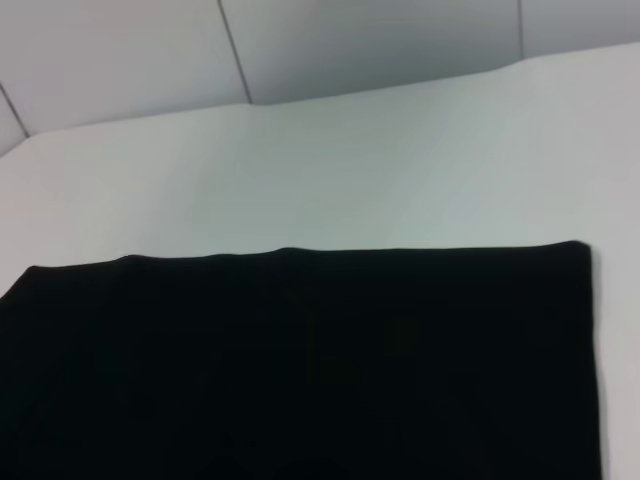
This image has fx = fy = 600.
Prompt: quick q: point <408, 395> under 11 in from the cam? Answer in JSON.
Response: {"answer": false}

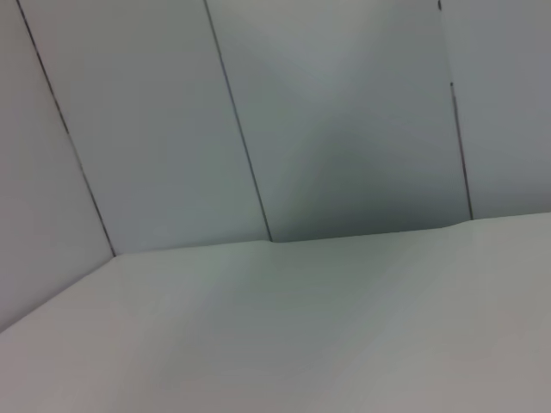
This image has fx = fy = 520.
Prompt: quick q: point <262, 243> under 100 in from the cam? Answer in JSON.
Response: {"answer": true}

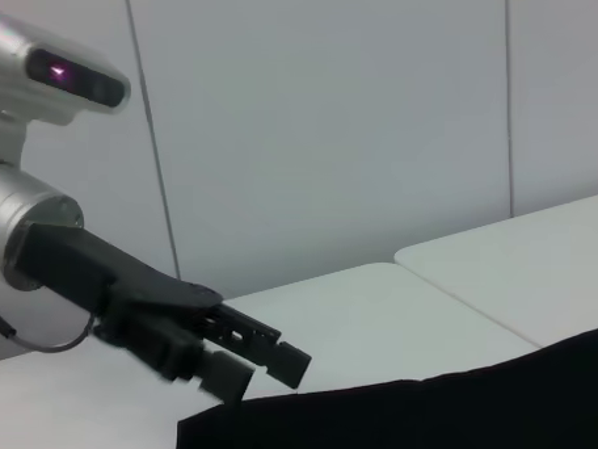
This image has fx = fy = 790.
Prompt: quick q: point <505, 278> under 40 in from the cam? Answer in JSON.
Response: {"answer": true}

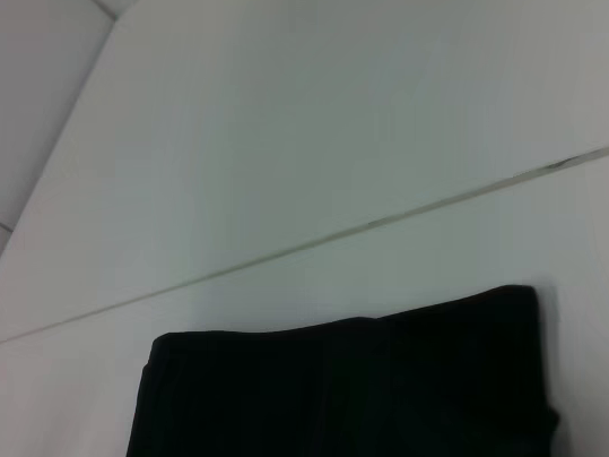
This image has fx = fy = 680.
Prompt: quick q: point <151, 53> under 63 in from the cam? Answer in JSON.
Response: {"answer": true}

